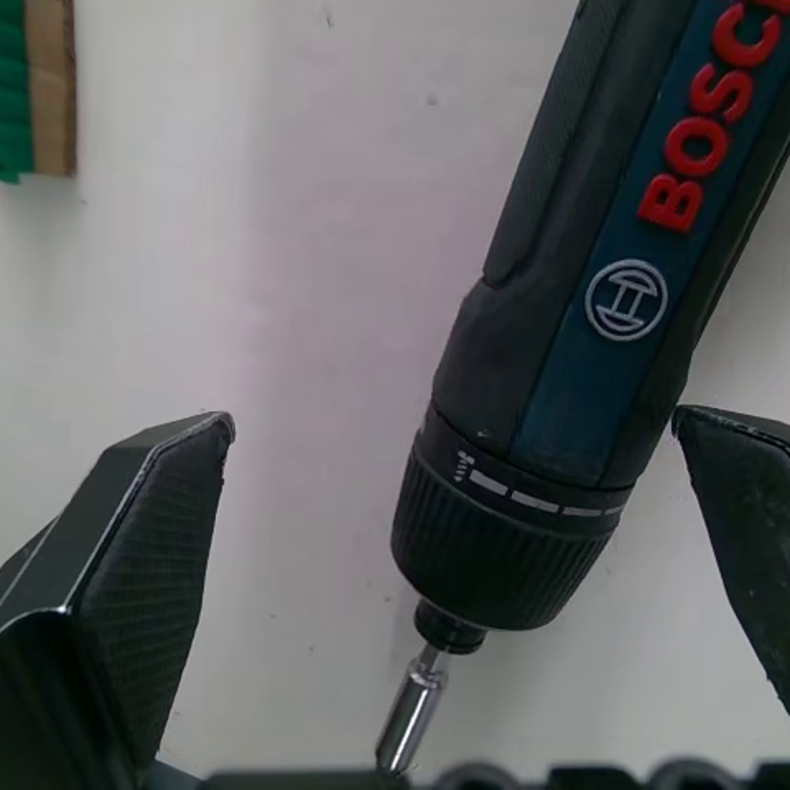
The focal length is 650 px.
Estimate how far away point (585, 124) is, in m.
0.090
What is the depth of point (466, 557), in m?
0.107
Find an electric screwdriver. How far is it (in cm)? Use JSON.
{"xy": [678, 102], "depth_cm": 8.6}
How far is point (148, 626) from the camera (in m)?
0.071
